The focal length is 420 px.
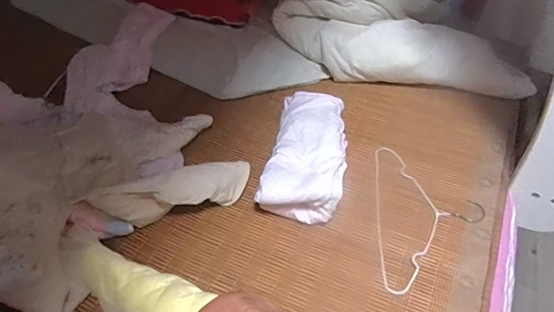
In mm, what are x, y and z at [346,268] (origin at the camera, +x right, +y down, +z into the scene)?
(111, 179, 679)

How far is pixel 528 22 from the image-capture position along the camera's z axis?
1.005m

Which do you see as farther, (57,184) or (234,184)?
(234,184)

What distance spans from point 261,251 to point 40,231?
12.89 inches

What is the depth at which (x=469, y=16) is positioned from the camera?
3.863ft

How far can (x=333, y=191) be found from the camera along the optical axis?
69.1 centimetres

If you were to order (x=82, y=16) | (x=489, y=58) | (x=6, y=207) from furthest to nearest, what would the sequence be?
1. (x=82, y=16)
2. (x=489, y=58)
3. (x=6, y=207)

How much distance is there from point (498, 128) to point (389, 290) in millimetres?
427

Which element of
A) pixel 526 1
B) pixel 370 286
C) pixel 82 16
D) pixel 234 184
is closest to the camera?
pixel 370 286

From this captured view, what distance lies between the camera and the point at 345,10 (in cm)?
95.9

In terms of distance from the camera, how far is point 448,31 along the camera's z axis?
903 millimetres

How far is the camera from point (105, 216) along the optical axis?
0.667 metres

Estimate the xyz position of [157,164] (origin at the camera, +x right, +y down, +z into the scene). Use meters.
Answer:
(-0.211, 0.014, 0.747)

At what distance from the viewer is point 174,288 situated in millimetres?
379

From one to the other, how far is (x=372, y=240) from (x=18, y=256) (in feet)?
1.731

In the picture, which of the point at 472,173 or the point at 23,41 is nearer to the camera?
the point at 472,173

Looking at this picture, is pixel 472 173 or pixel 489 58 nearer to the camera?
pixel 472 173

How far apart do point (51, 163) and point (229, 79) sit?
1.344 ft

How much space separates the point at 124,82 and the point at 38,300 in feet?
1.602

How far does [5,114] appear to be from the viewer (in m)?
0.796

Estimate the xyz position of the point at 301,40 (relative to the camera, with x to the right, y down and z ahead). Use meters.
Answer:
(0.057, -0.266, 0.980)

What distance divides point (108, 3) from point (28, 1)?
0.280 m

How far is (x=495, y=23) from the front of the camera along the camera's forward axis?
1.096 m
